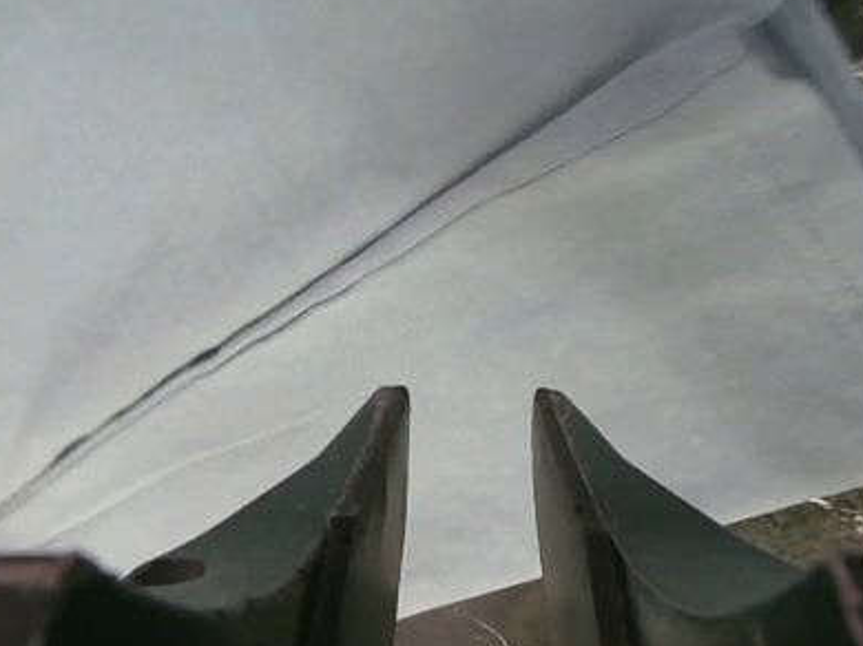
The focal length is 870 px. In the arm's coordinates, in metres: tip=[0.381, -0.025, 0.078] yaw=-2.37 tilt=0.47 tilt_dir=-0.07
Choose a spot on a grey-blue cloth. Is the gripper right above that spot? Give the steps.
Grey-blue cloth: at (251, 89)
Spot straight below the gripper: (561, 239)
Gap right in the image ≈ -0.075 m
Gap up in the image ≈ 0.031 m
Image right, in the arm's axes = (cos(yaw), sin(yaw)) = (cos(-2.37), sin(-2.37)) = (-0.717, -0.697)
Image up, in the arm's axes = (-sin(yaw), cos(yaw)) = (0.697, -0.717)
Move = gap right × image right + gap up × image up = -0.075 × (-0.717, -0.697) + 0.031 × (0.697, -0.717) = (0.075, 0.030) m
New position = tip + move = (0.381, -0.025) + (0.075, 0.030) = (0.456, 0.005) m
Distance to move = √(0.075² + 0.030²) = 0.081 m
Lined up (within 0.02 m)? 0.081 ≥ 0.02, so no
